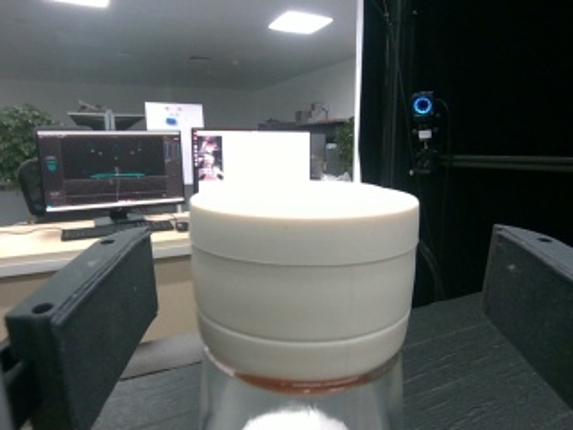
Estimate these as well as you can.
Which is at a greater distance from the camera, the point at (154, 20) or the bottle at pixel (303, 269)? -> the point at (154, 20)
